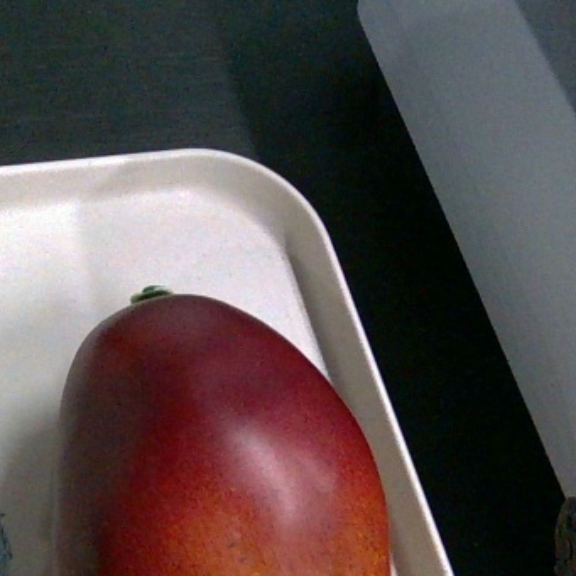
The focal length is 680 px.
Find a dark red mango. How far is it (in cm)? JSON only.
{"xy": [228, 541], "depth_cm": 10.2}
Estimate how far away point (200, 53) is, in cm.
21.8
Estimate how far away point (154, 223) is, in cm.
18.8
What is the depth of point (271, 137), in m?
0.209
